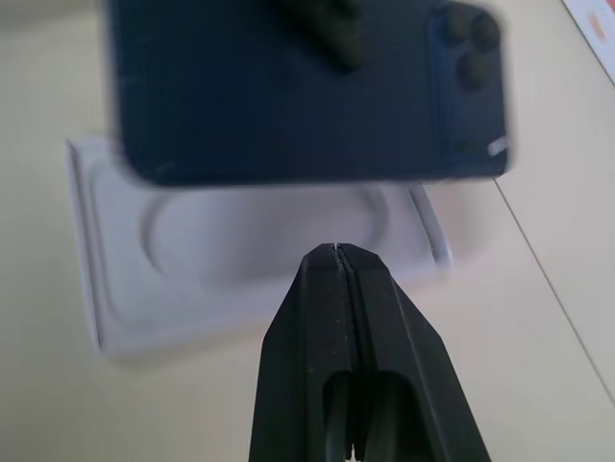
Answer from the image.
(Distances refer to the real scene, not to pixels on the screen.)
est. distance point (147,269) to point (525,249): 23 centimetres.
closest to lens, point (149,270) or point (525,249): Point (149,270).
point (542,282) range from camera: 25 centimetres.
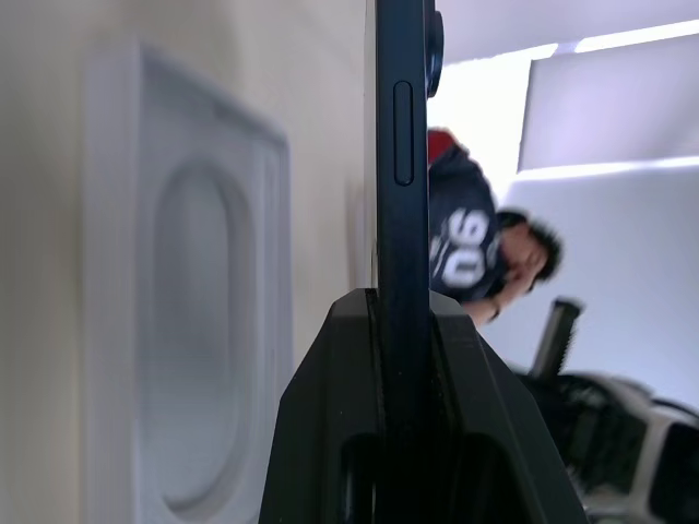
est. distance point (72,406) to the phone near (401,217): 12 centimetres.
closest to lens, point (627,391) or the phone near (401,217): The phone near (401,217).
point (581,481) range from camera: 18 centimetres.
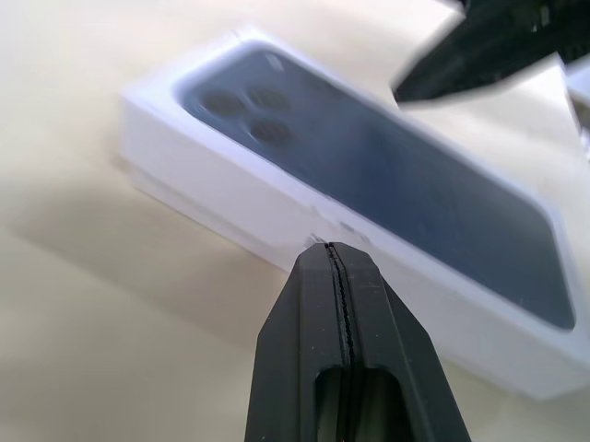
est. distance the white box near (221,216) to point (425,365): 8 centimetres.
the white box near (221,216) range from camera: 12 centimetres.
